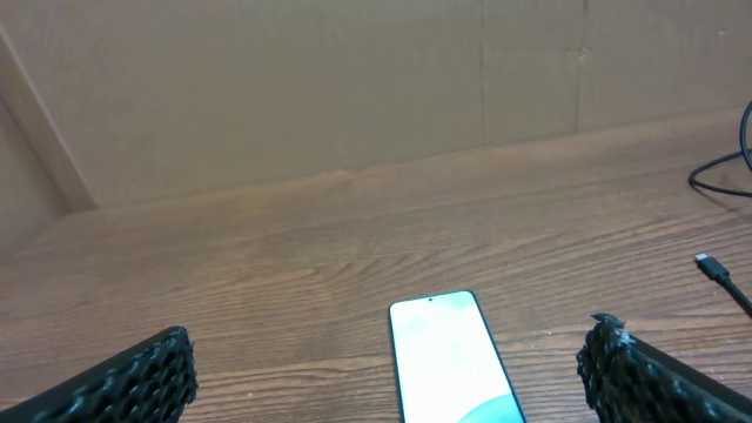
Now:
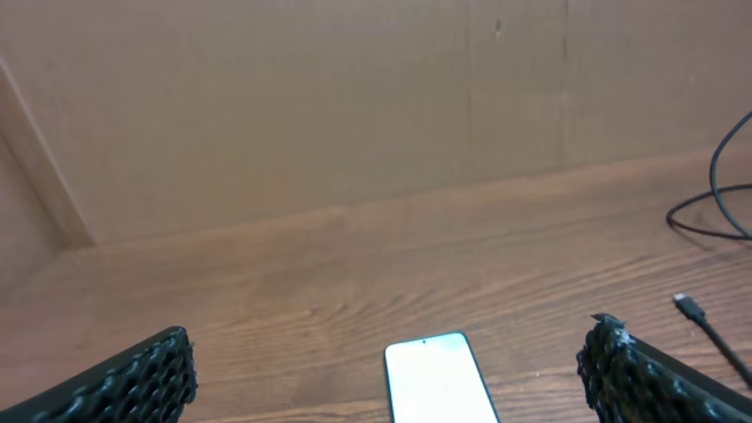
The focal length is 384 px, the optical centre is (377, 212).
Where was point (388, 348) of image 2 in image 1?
[393, 305]
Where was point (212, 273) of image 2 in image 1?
[214, 234]
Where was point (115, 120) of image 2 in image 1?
[113, 77]
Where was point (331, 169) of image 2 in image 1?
[337, 130]
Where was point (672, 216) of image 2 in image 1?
[695, 178]
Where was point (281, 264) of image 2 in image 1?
[284, 226]
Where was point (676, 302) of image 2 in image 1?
[698, 262]
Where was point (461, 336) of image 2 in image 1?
[469, 295]
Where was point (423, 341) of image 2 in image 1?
[430, 299]
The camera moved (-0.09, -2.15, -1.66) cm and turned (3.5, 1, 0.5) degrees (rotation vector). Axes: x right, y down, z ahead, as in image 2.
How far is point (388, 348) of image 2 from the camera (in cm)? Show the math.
Same point in image 1: (393, 305)
Lens distortion: small
Without the rotation = (393, 305) rotated by (-3.5, -1, -0.5) degrees = (387, 330)
Parallax in y = 330 - 348 = -18 px
Pixels from centre = 330 - 212 = 118 px
Depth = (focal length × move down - pixels from centre × move ahead) / parallax = (384 × (-2.15) - 118 × (-1.66)) / (-18) = (-825.6 - (-195.88)) / (-18) = -629.72 / (-18) = 35.0 cm
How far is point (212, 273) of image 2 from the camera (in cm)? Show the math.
Same point in image 1: (214, 234)
Lens distortion: small
Without the rotation = (214, 234) rotated by (-3.5, -1, -0.5) degrees = (205, 259)
Parallax in y = 259 - 273 = -14 px
Pixels from centre = 259 - 212 = 47 px
Depth = (focal length × move down - pixels from centre × move ahead) / parallax = (384 × (-2.15) - 47 × (-1.66)) / (-14) = (-825.6 - (-78.02)) / (-14) = -747.58 / (-14) = 53.4 cm
